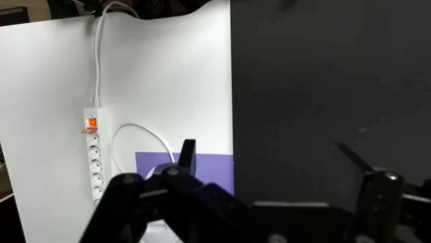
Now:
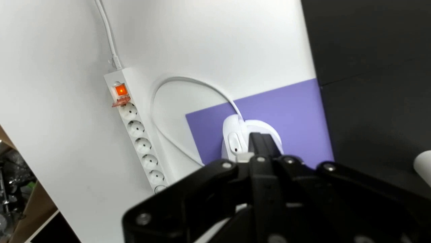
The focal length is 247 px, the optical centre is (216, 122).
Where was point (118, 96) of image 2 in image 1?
[89, 125]
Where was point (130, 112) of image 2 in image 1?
[94, 138]
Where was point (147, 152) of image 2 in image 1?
[98, 171]
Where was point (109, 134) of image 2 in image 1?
[74, 149]
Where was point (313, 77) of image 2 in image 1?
[231, 154]
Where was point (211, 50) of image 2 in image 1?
[166, 113]
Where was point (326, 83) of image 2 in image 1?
[238, 161]
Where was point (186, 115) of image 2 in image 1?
[136, 152]
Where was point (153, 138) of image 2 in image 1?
[105, 162]
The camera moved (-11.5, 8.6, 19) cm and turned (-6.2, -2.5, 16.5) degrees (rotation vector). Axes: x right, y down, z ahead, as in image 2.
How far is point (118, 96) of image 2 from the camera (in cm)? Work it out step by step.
In image 1: (89, 125)
Lens distortion: small
With the camera's turn undone = (89, 125) rotated by (6.2, 2.5, -16.5) degrees = (105, 132)
Shift in y = 132 - 96 = 36 px
Pixels from centre = 132 - 122 = 10 px
Depth = (focal length * move down - pixels from centre * move ahead) / shift = (247 * 8.6 - 10 * 19) / 36 = (2124.2 - 190) / 36 = 1934.2 / 36 = 53.7 cm
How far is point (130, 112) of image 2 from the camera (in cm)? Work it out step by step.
In image 1: (94, 138)
Lens distortion: small
With the camera's turn undone = (94, 138) rotated by (6.2, 2.5, -16.5) degrees = (113, 143)
Shift in y = 143 - 112 = 31 px
Pixels from centre = 143 - 122 = 21 px
Depth = (focal length * move down - pixels from centre * move ahead) / shift = (247 * 8.6 - 21 * 19) / 31 = (2124.2 - 399) / 31 = 1725.2 / 31 = 55.7 cm
